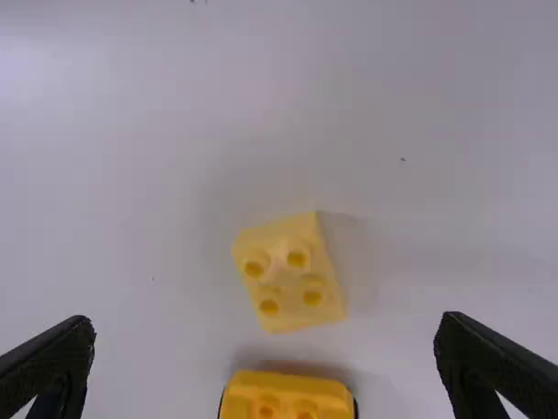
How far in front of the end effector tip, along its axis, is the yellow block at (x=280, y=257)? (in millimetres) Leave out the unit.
37
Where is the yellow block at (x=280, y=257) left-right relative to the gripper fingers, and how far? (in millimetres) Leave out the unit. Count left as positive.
-5
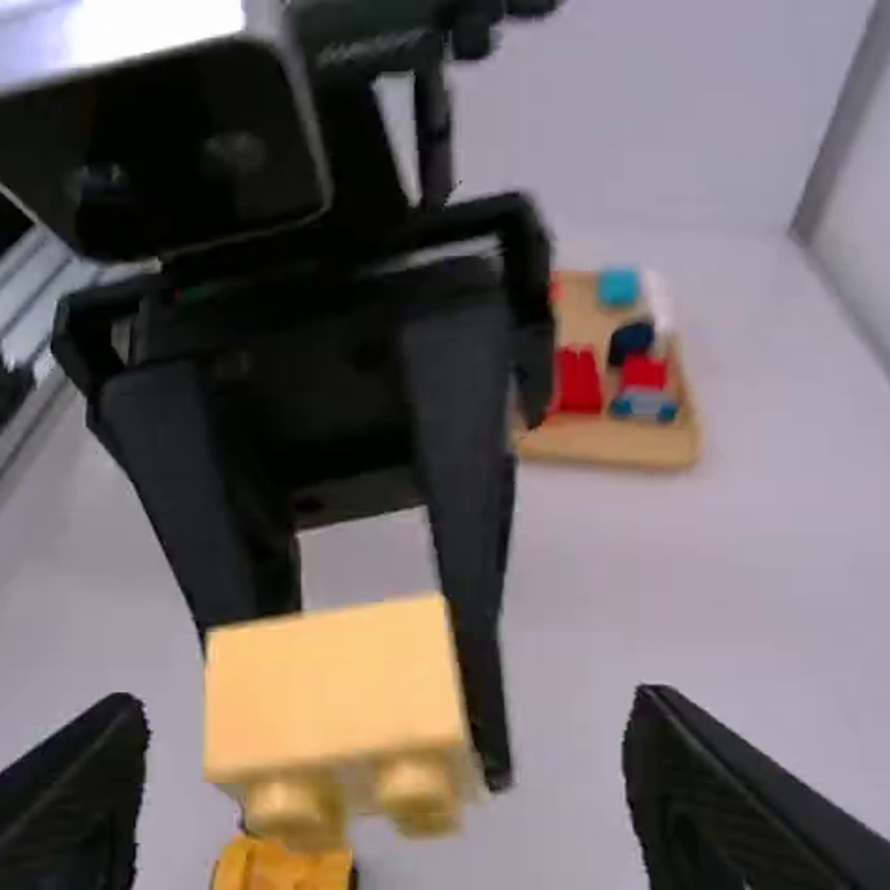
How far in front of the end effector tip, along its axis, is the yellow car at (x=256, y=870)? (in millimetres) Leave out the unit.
131
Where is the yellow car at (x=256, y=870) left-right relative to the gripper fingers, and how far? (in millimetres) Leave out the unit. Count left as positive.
56
